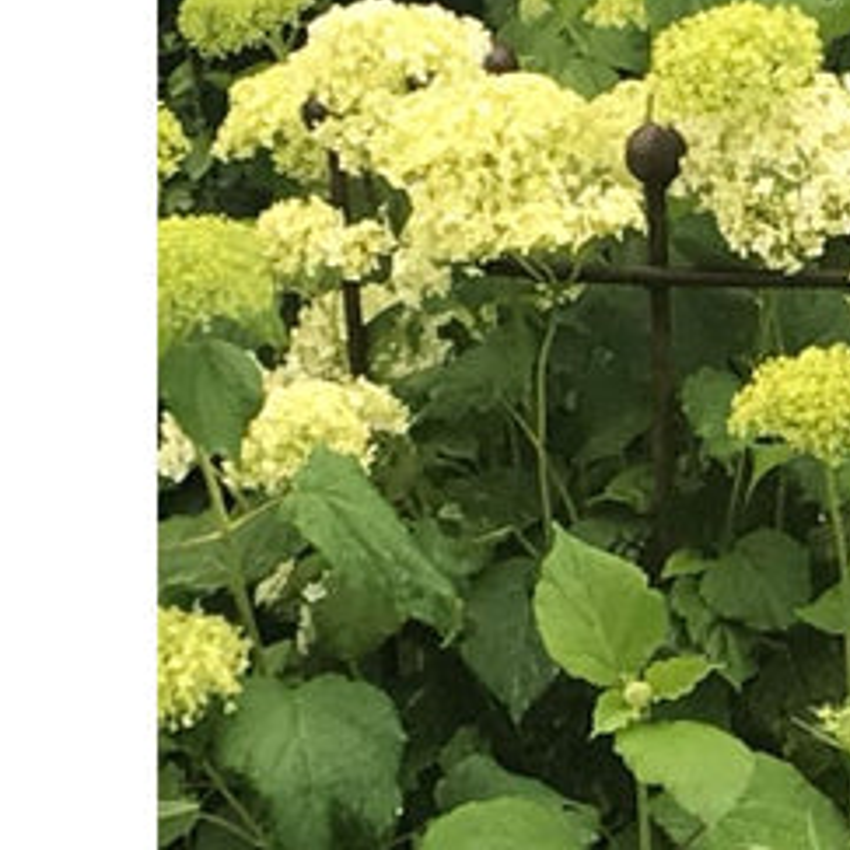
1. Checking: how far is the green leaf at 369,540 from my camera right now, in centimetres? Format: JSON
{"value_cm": 232}
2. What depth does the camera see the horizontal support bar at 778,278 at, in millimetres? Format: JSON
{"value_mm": 2504}
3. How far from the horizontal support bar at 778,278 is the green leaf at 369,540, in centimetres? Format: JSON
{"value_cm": 34}
